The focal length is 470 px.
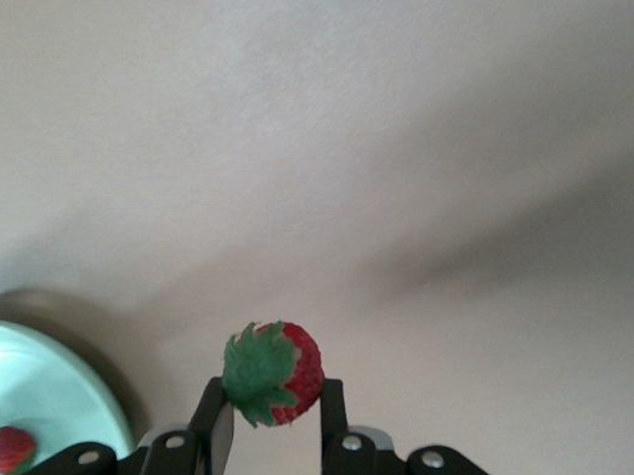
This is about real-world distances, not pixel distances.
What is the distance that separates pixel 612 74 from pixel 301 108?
15.1cm

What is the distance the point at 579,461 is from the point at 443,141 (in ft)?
0.681

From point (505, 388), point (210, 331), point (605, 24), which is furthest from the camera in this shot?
point (210, 331)

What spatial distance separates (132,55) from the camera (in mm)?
270

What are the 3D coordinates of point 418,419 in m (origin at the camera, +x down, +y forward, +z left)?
(0.116, 0.300, -0.065)

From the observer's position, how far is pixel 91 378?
33.0cm

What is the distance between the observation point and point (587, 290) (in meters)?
0.251

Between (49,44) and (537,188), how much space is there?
0.293 m

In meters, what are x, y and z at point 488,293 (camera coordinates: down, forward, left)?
(0.031, 0.264, -0.096)

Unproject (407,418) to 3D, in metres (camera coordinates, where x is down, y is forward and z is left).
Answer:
(0.116, 0.302, -0.058)

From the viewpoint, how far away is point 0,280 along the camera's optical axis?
0.348m

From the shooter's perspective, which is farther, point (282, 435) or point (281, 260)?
point (282, 435)

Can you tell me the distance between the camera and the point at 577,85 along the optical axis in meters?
0.223

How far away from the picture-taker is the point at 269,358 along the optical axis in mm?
143

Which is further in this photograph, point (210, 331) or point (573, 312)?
point (210, 331)

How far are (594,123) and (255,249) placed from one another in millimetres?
193

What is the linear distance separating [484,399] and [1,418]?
386 millimetres

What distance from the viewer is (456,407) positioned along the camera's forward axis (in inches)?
11.45

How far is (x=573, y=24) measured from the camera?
0.216 meters

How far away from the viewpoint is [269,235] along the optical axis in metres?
0.285

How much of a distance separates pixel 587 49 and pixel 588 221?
0.274 feet

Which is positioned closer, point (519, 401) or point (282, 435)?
point (519, 401)

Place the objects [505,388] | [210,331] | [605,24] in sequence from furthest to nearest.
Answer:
[210,331] > [505,388] > [605,24]
